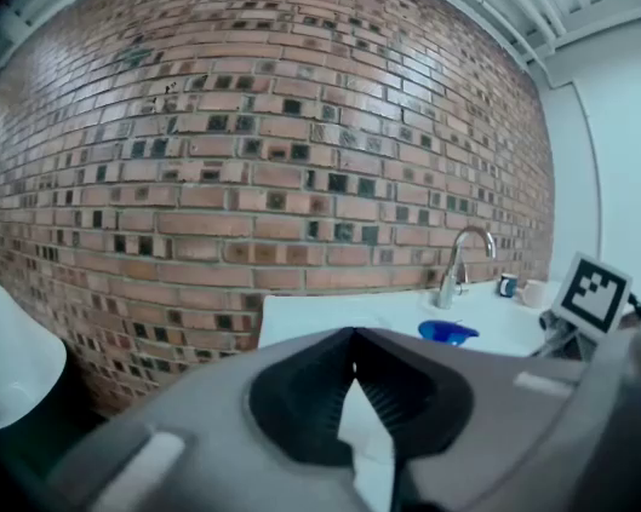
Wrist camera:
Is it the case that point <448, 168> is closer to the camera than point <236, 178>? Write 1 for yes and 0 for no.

0

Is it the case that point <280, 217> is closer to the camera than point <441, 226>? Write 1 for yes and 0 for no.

1

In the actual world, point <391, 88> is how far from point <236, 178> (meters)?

They're about 0.509 m apart.

